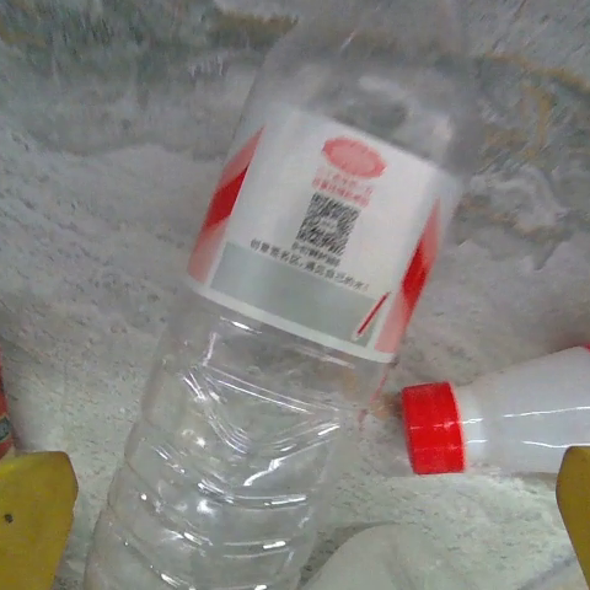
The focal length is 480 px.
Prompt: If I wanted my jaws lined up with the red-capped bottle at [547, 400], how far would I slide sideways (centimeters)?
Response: It comes to 7.2 cm to the right.

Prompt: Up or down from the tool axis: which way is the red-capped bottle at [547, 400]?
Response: Move down.

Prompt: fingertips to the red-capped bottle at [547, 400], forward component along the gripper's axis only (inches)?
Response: Around 2.0 in to go.

